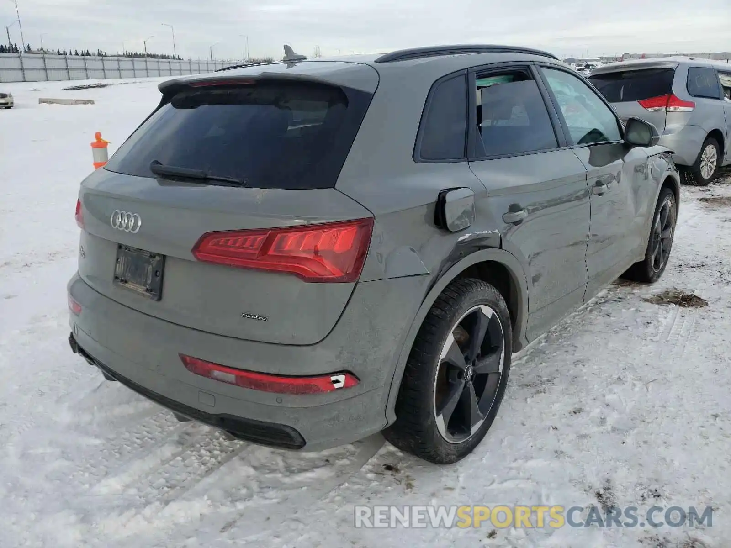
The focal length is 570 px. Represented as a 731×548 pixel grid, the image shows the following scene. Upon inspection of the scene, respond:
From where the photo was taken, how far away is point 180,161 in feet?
7.69

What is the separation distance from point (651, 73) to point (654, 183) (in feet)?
16.4

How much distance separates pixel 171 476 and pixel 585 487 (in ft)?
5.94

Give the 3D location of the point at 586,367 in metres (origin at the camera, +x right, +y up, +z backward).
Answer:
(1.34, -0.57, -3.48)

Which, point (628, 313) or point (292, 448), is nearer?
point (292, 448)

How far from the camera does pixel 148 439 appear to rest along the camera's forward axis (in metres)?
2.78

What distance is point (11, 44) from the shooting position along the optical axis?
50625 mm

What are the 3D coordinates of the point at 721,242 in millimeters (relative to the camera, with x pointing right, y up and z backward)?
(3729, 328, -6000)

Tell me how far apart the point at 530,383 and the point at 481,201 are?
131 centimetres

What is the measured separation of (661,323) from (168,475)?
3403mm

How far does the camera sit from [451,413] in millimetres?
2547

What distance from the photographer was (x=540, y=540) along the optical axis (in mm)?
2207

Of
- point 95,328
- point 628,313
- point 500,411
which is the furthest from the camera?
point 628,313

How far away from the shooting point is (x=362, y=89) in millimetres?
2275

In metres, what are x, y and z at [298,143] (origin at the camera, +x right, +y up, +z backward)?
(-0.25, 0.49, -2.14)

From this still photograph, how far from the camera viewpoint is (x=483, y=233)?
252 cm

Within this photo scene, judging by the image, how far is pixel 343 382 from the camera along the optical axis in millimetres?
2043

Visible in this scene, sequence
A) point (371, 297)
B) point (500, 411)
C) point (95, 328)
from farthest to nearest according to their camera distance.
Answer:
point (500, 411)
point (95, 328)
point (371, 297)

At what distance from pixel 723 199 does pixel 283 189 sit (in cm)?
813

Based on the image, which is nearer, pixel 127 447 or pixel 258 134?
pixel 258 134

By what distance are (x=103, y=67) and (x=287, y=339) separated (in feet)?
192

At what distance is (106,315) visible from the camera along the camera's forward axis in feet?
7.73

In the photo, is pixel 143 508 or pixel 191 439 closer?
pixel 143 508
